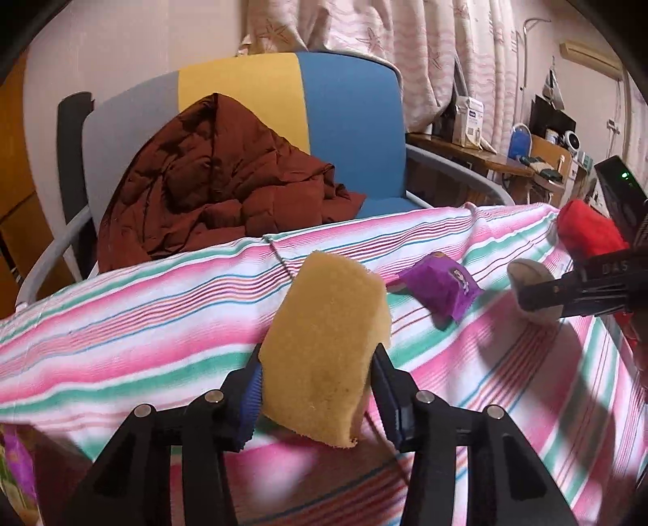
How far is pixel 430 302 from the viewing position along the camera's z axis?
6.93 inches

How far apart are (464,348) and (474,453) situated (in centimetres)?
10.7

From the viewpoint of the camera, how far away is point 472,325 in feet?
0.526

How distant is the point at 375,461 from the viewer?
9.7 centimetres

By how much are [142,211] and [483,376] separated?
2.468 ft

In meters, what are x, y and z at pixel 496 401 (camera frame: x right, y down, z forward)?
(0.112, 0.075, 0.114)

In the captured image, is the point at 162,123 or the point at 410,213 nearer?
the point at 410,213

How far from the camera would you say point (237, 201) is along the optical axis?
53.2cm

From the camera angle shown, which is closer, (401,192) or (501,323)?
(501,323)

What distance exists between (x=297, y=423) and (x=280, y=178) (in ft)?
1.608

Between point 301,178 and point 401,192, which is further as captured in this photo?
point 401,192

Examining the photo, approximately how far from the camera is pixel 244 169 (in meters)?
0.524

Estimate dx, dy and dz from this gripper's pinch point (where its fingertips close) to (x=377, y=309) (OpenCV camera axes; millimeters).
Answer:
(24, -24, -31)

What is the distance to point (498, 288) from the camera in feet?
0.639

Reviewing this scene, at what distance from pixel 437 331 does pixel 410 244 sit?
0.114 meters

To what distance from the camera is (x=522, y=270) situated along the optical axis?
0.494ft

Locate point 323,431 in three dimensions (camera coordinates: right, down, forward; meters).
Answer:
(0.002, 0.058, 0.084)

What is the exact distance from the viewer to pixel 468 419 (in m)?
0.062

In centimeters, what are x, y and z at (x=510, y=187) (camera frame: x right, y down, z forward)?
(108.8, -53.7, 102.4)

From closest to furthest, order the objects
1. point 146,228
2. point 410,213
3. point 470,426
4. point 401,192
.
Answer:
1. point 470,426
2. point 410,213
3. point 146,228
4. point 401,192

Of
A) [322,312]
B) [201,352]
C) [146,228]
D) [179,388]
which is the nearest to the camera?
[322,312]

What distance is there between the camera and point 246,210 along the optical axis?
1.541 feet

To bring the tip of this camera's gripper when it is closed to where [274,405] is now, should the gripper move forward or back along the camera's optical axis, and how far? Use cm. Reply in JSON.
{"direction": "back", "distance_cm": 3.8}

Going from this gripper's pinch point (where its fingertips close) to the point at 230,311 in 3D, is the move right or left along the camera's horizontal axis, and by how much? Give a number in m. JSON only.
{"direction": "left", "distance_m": 0.066}

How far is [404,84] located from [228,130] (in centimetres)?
78.8

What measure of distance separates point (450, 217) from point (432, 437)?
322mm

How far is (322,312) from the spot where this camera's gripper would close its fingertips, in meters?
0.037
